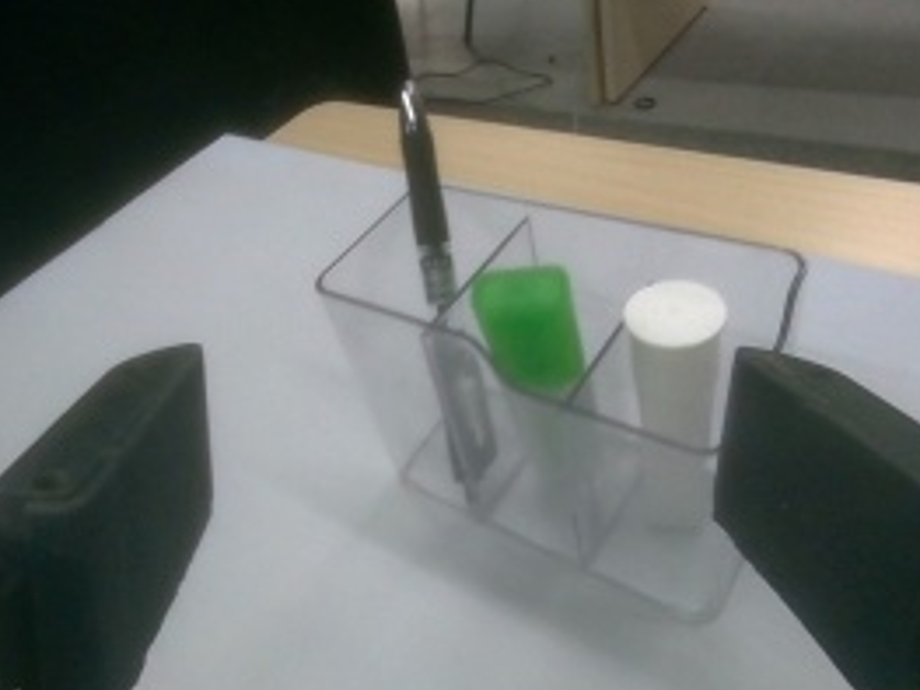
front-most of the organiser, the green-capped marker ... The green-capped marker.
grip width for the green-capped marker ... 23 mm.
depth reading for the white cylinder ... 209 mm.
